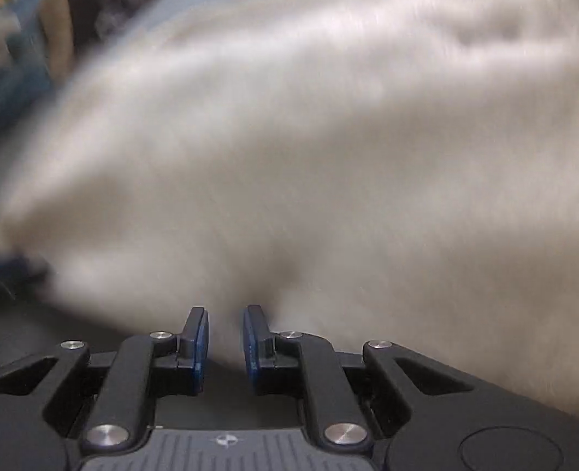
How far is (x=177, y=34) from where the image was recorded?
1.161 ft

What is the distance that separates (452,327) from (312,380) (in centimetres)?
8.5

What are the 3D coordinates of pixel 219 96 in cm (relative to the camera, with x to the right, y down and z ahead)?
(-4.2, -8.6, 24.1)

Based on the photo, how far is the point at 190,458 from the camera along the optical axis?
53mm

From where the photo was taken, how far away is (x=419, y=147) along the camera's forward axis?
16.7 cm

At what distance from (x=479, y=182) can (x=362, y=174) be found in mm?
52

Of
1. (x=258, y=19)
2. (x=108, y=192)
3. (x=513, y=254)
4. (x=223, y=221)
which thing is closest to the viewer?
(x=513, y=254)

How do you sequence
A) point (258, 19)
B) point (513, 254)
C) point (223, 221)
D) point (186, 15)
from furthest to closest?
point (186, 15)
point (258, 19)
point (223, 221)
point (513, 254)

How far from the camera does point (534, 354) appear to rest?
0.124m

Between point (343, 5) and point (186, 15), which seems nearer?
point (343, 5)

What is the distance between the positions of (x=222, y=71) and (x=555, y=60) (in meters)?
0.206

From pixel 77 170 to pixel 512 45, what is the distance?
29.7 centimetres

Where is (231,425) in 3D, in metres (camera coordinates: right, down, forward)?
(-0.023, 0.082, 0.162)

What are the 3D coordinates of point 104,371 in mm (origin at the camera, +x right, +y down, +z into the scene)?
(-40, 31, 80)

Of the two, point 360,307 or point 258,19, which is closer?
point 360,307

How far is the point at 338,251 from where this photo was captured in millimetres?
172

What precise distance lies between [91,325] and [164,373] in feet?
0.549

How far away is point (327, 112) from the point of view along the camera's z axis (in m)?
0.194

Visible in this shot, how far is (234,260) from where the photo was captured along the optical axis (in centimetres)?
19.1

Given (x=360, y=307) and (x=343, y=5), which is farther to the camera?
(x=343, y=5)

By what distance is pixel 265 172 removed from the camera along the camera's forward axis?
197 millimetres

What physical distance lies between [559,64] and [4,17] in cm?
84.8

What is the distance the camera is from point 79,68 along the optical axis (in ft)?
1.798
